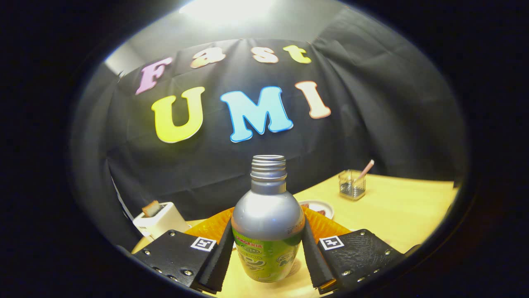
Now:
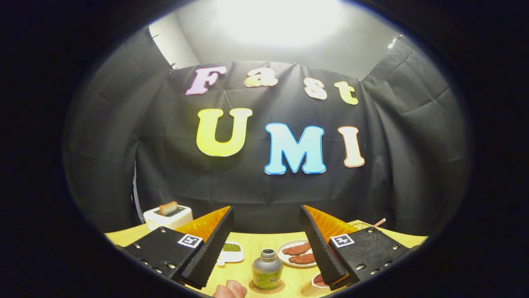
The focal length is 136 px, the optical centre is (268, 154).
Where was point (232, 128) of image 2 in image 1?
[187, 108]
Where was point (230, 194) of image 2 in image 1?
[207, 176]
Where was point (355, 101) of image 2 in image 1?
[308, 60]
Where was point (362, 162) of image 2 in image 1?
[328, 112]
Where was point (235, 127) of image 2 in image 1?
[190, 107]
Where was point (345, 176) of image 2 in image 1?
[315, 128]
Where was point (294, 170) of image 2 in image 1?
[261, 132]
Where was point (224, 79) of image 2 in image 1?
[170, 68]
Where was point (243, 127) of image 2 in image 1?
[198, 104]
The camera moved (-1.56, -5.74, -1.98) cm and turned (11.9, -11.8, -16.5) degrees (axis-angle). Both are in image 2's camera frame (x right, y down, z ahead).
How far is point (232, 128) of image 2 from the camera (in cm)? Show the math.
In image 1: (187, 108)
Lens distortion: too large to triangulate
Depth by eye ≈ 65.2 cm
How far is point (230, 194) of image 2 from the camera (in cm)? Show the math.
In image 1: (207, 176)
Lens distortion: too large to triangulate
Depth by eye ≈ 57.3 cm
